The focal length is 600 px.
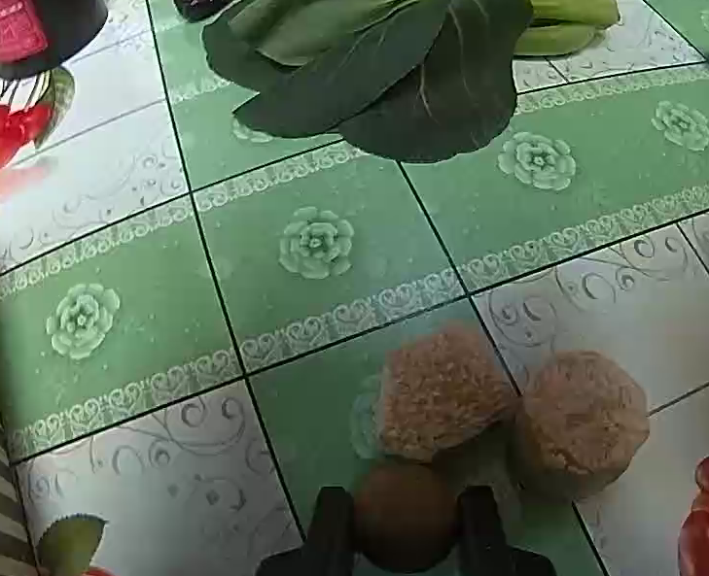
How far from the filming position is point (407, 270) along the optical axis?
0.499 ft

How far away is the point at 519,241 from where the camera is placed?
15.4cm

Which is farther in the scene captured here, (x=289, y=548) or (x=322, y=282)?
(x=322, y=282)

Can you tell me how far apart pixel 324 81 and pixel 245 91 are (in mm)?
33

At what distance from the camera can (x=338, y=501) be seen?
0.109 meters

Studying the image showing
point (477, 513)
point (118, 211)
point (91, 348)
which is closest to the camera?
point (477, 513)

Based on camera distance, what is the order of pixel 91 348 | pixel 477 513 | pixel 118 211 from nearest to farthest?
pixel 477 513 < pixel 91 348 < pixel 118 211

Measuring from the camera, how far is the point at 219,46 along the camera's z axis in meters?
0.201

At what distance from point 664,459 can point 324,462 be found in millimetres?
80

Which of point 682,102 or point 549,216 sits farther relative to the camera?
point 682,102

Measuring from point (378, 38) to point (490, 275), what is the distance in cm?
7.7

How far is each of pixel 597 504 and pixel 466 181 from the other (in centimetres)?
9.3

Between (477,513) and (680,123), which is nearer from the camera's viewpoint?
(477,513)

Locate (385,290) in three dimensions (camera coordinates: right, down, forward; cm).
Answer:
(0.8, 0.1, 15.0)

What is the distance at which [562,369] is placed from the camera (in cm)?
11.7

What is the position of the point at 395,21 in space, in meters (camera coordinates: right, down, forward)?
(0.011, -0.079, 0.164)

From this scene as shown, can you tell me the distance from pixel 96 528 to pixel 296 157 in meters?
0.115

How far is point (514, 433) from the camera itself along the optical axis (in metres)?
0.117

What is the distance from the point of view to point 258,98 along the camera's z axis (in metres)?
0.180

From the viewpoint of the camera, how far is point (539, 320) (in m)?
0.143

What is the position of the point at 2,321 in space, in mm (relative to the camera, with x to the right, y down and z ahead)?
(-104, 7, 155)

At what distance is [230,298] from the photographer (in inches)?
5.97
